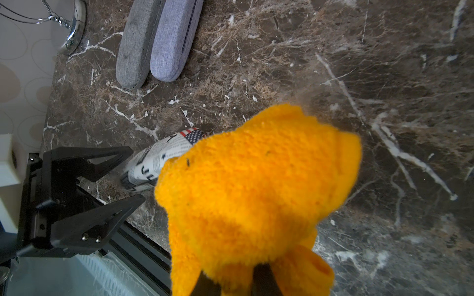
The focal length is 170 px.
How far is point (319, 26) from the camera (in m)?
0.19
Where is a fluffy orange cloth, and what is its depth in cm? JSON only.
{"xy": [246, 194], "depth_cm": 6.4}
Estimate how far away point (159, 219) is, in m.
0.28
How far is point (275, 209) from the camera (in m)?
0.07
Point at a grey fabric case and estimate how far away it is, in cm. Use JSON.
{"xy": [181, 11], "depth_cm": 23.2}
